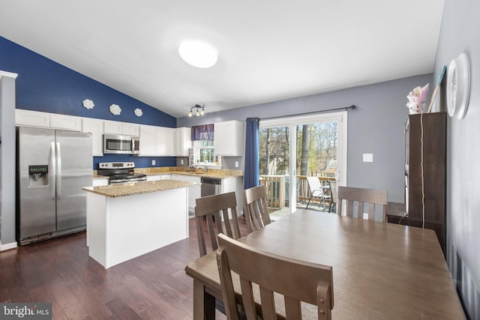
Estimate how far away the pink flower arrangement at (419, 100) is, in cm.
201.4
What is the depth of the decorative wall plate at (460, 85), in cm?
119.9
